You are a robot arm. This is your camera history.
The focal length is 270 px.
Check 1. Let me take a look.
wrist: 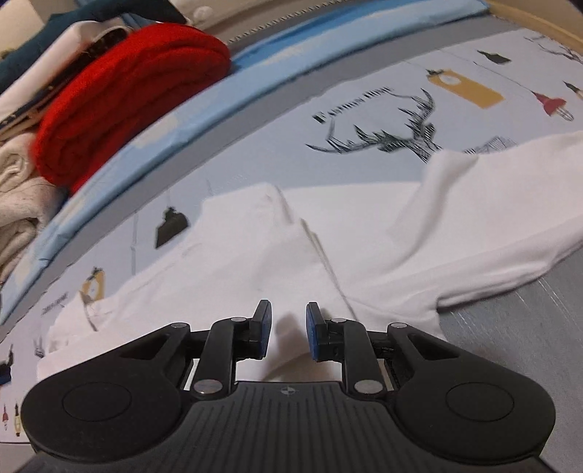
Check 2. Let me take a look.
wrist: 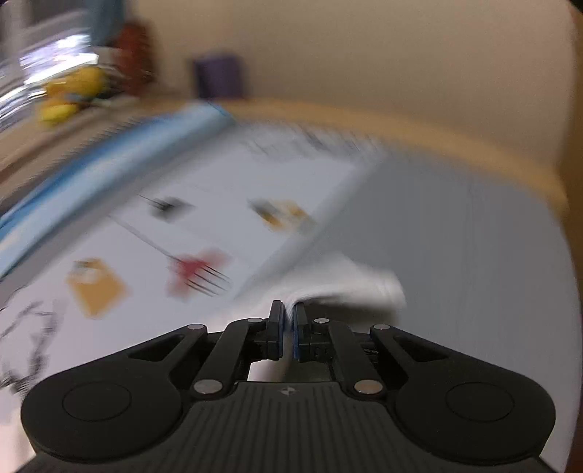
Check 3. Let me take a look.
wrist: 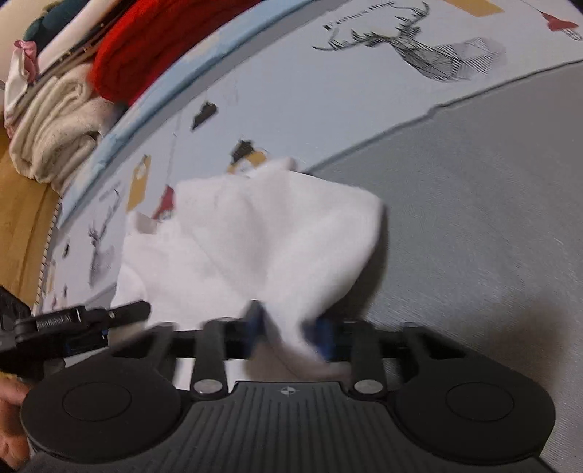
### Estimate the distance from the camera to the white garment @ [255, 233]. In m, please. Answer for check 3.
~0.175 m

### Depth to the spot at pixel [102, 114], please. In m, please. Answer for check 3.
~0.639 m

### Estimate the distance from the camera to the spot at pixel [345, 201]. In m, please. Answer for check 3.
~0.163 m

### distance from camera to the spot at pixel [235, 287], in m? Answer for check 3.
~0.169 m

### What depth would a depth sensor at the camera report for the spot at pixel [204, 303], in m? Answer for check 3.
~0.177 m

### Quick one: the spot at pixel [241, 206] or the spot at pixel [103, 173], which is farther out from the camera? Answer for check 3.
the spot at pixel [103, 173]

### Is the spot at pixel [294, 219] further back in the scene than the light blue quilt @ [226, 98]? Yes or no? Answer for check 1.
no

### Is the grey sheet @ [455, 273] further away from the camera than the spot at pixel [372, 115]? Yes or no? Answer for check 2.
no

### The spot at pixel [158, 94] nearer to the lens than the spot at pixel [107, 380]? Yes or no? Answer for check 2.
no

